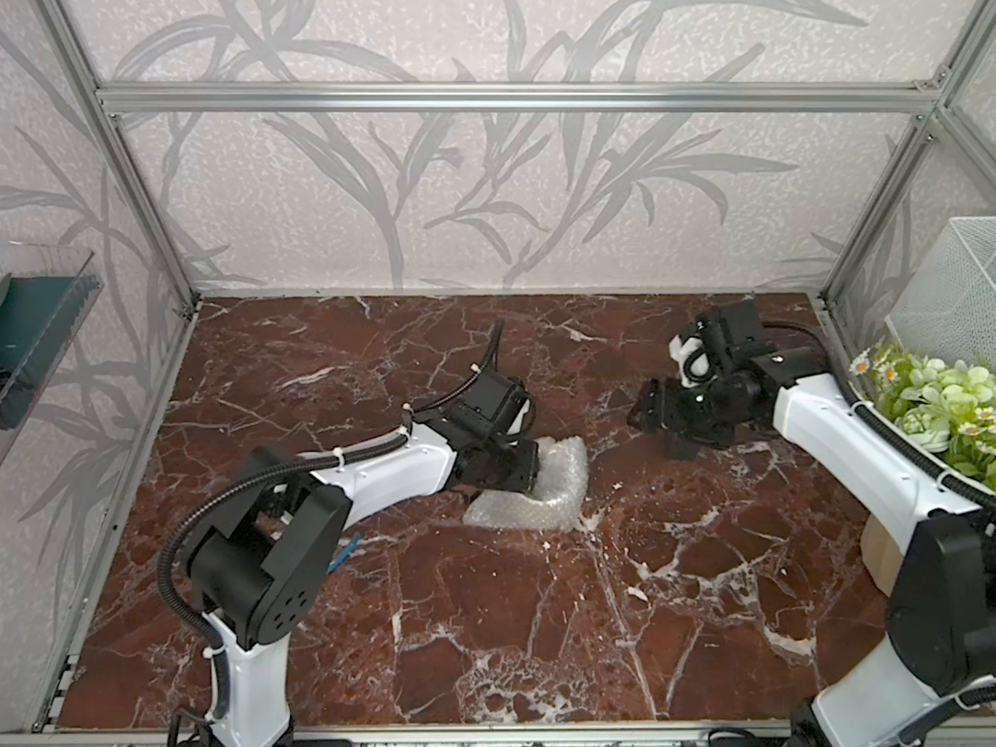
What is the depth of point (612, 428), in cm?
105.3
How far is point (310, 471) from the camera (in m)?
0.535
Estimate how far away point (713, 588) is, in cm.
89.1
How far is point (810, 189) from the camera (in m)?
1.112
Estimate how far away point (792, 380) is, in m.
0.620
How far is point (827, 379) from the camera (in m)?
0.618
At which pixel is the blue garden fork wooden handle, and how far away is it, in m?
(353, 539), 0.923 m
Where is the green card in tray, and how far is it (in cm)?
(42, 320), 69.6 cm
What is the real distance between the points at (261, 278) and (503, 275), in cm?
44.5
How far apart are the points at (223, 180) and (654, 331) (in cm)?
75.9
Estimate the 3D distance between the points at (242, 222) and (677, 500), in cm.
83.3
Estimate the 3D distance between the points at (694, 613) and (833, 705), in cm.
24.2
